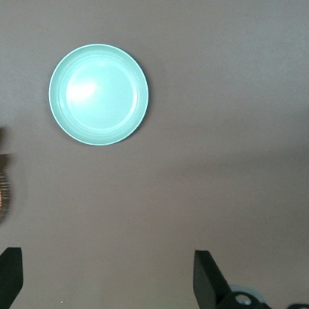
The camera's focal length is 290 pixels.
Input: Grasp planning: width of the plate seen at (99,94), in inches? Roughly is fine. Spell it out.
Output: eight inches
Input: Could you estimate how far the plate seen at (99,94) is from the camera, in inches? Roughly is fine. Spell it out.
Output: twenty-three inches
